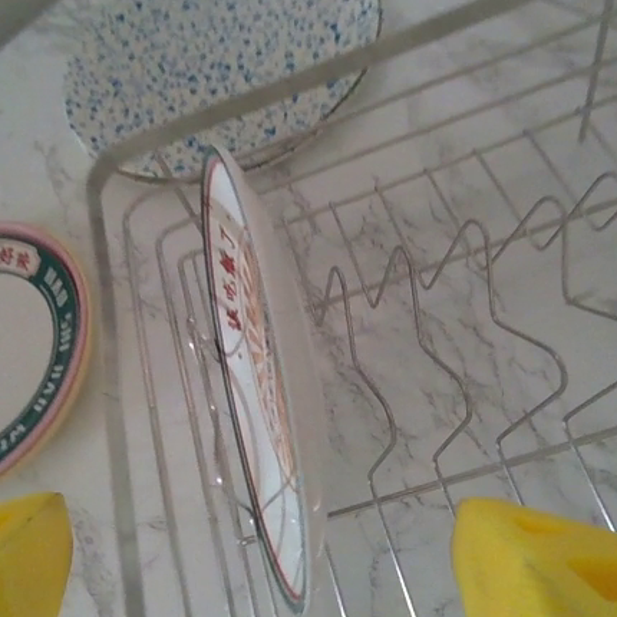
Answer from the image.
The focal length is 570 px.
### Would turning the camera right swing it toward or away from the white speckled plate @ 205,29?
away from

### Where would you grab the white speckled plate @ 205,29, its right or left side, to pull it in toward the middle of the image?
right

### Does the dish rack @ 495,221 come before or after the image centre in a right-to-left scan?
before

### If a crop mistakenly cut the part of the dish rack @ 495,221 out of the photo, which half was kept, right or left?
left

